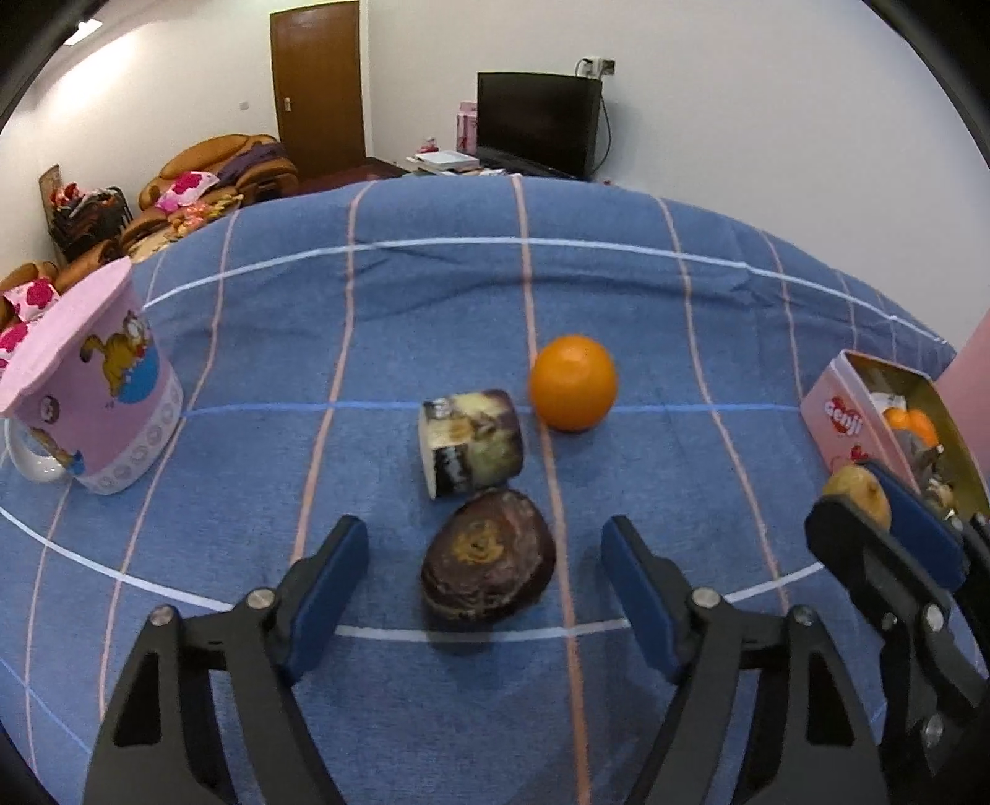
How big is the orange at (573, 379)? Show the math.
True span ≈ 3.9 cm
Opposite edges: (573, 334), (573, 433)
Span in pixels = 433 - 334 = 99 px
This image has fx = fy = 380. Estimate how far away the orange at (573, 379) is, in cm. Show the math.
Depth = focal length · true span / span in pixels = 380 · 3.9 / 99 = 15.0 cm
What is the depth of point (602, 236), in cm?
18.0
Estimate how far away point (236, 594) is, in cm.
10.1
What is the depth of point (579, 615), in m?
0.108
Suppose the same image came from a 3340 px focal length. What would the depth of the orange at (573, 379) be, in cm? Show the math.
Depth = focal length · true span / span in pixels = 3340 · 3.9 / 99 = 131.6 cm
